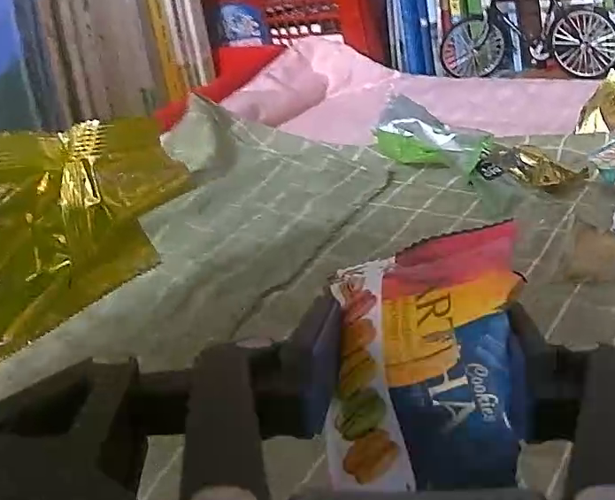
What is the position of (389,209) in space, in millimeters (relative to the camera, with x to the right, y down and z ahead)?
(52, -26, 413)

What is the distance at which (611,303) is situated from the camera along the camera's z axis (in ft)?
0.93

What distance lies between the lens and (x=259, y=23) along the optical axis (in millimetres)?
703

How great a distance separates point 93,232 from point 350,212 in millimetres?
224

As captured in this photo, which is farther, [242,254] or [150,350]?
[242,254]

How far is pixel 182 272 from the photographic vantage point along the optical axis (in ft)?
1.33

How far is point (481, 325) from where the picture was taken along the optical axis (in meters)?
0.12

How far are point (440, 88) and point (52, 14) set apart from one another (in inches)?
14.65

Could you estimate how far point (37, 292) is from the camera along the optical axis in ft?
0.73

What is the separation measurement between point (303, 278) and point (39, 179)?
185 mm

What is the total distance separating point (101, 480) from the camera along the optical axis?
0.206ft

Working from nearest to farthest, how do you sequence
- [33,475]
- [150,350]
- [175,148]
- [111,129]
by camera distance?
[33,475] < [111,129] < [150,350] < [175,148]

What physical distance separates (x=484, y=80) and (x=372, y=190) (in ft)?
0.72

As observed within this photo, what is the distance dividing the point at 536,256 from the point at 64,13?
0.47 meters

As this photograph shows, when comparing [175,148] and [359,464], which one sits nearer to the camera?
[359,464]

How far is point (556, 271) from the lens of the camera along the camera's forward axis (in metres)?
0.32

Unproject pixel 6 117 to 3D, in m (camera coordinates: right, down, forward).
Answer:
(-0.281, -0.111, 0.555)

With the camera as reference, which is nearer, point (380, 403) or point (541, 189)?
point (380, 403)

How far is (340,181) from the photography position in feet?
1.51

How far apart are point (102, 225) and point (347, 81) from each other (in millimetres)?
457

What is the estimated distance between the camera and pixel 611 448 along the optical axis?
66 millimetres

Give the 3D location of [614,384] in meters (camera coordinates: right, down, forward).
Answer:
(0.040, 0.019, 0.080)

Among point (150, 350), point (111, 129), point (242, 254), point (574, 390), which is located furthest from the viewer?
point (242, 254)
